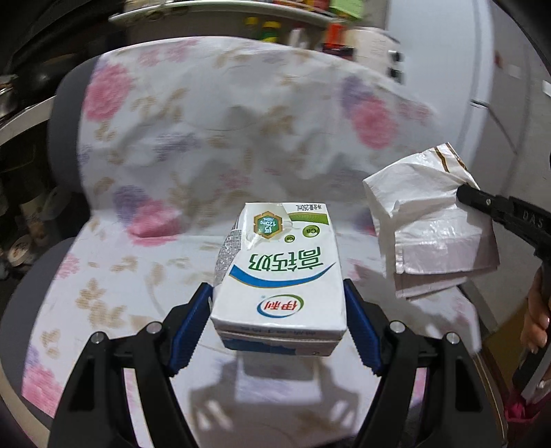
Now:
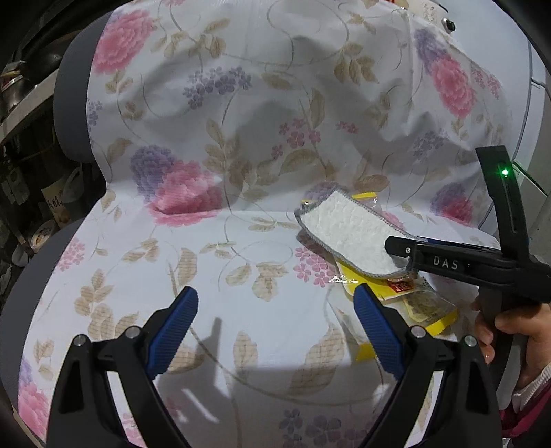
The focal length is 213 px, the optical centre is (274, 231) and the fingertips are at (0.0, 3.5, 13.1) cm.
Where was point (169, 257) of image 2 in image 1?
[146, 268]
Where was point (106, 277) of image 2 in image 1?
[99, 283]
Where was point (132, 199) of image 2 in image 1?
[113, 224]
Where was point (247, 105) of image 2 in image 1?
[197, 161]
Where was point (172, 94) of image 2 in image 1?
[145, 149]
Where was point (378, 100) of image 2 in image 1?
[296, 149]
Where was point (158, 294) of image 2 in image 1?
[140, 295]
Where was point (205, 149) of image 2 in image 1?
[168, 191]
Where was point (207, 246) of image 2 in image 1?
[171, 260]
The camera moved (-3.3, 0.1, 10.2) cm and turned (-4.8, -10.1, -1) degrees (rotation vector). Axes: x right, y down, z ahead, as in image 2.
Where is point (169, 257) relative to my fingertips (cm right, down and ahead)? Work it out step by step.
In image 1: (146, 268)
Lens distortion: too large to triangulate
Depth by eye ≈ 19.9 cm
Right of the camera ≈ -10.8 cm
Down from the camera ≈ 2.6 cm
Offset = (right, down, depth) − fingertips = (-10.8, 2.6, 19.9) − (0.0, 3.5, 13.1) = (-10.8, -0.9, 6.8) cm
Between the fingers? no
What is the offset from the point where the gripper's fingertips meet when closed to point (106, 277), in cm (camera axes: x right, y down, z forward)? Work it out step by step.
In image 1: (99, 283)
Lens distortion: too large to triangulate
Depth by eye ≈ 17.0 cm
Right of the camera ≈ -18.0 cm
Down from the camera ≈ 4.9 cm
Offset = (right, down, depth) − fingertips = (-18.0, 4.9, 17.0) − (0.0, 3.5, 13.1) = (-18.0, 1.4, 3.9) cm
Between the fingers? no
